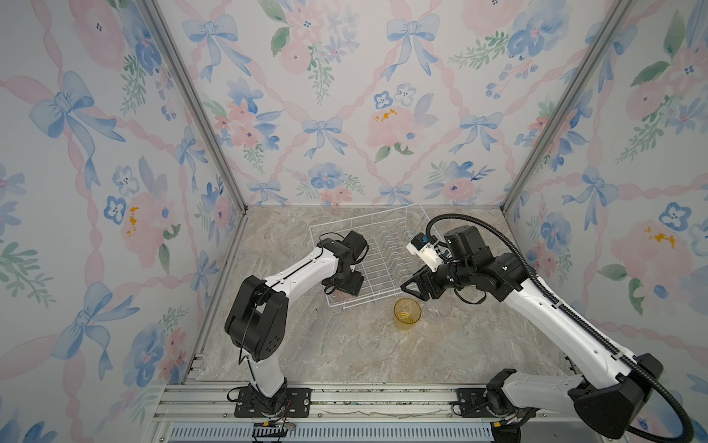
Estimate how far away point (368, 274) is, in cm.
99.7
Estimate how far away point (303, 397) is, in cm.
76.0
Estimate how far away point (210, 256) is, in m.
1.005
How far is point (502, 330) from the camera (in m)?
0.887
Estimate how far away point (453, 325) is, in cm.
89.8
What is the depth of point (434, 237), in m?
0.631
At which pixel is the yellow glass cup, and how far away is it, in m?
(407, 312), 0.912 m
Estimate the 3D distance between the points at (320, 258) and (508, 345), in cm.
67.1
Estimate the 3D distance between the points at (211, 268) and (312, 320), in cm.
44.1
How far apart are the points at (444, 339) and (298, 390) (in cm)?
46.4
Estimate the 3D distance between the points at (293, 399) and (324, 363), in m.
0.121
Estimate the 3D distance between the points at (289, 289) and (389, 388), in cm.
49.0
